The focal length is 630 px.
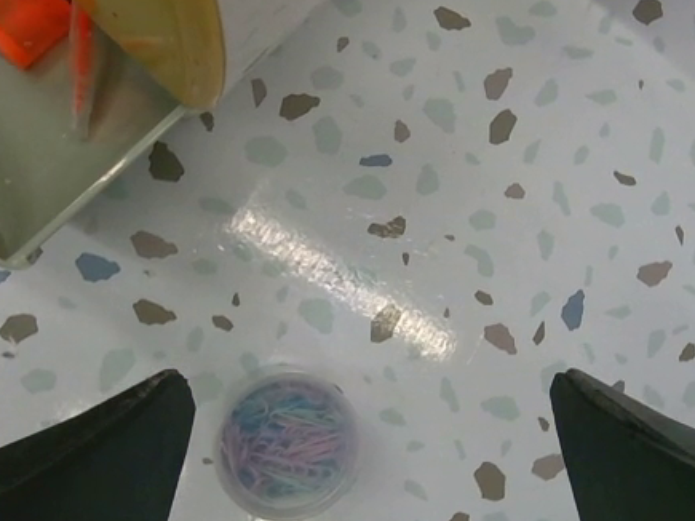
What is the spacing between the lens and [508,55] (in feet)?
1.088

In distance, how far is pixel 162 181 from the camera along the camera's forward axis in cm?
29.7

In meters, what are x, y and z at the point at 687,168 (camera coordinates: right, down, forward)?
(0.190, -0.051, 0.345)

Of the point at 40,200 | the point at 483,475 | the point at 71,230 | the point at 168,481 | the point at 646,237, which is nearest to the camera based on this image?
the point at 168,481

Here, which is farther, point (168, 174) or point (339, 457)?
point (168, 174)

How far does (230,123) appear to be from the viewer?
304 millimetres

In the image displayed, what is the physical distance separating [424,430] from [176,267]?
14.3cm

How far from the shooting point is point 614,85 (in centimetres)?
34.1

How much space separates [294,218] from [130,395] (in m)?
0.187

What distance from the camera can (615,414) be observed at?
0.360 ft

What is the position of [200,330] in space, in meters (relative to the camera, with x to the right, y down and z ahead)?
(-0.068, 0.033, 0.294)

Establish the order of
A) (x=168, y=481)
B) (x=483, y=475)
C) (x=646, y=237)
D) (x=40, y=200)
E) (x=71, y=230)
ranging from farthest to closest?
(x=646, y=237) → (x=483, y=475) → (x=71, y=230) → (x=40, y=200) → (x=168, y=481)

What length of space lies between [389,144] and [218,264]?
10.2 centimetres

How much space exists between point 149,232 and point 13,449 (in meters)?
0.206

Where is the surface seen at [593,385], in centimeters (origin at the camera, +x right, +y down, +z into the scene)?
(5.1, 2.6, 12.7)

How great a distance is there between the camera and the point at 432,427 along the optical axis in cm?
30.8

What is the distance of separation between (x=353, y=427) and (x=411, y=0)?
215 mm

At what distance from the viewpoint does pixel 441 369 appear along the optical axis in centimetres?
31.2

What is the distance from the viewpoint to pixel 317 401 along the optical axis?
0.886ft

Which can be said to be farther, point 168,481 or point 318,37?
point 318,37

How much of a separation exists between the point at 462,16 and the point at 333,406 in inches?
8.19

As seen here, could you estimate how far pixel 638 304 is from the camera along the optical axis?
0.333m
